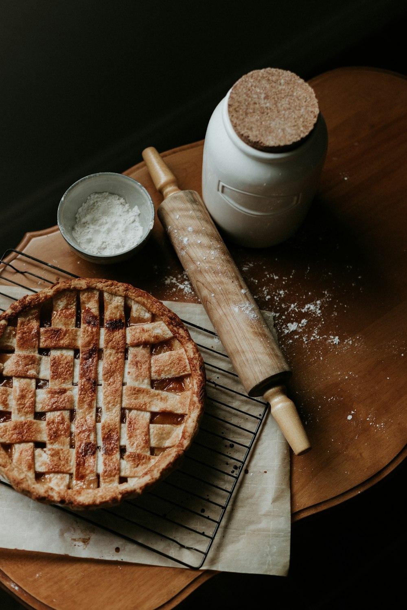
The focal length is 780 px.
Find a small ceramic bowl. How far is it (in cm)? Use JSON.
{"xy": [112, 188], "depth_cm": 96.7}
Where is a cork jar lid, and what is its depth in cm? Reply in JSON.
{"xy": [272, 109], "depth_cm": 82.0}
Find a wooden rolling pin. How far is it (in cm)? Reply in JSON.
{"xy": [225, 298], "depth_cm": 90.0}
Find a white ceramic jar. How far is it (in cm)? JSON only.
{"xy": [258, 183], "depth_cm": 84.2}
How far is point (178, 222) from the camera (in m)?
0.932
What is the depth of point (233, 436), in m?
0.913
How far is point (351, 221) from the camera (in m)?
1.005
